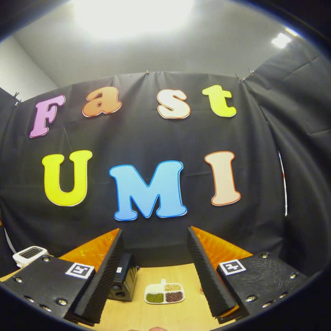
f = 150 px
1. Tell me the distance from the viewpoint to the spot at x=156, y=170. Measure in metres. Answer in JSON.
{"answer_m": 0.681}
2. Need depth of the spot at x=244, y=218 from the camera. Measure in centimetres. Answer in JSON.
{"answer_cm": 67.1}
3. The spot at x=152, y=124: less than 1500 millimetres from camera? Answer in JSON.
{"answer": true}
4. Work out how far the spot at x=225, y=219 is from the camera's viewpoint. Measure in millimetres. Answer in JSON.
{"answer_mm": 663}
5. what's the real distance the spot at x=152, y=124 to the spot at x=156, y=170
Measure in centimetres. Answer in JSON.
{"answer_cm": 27.2}
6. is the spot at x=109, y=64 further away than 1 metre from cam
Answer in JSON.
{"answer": true}
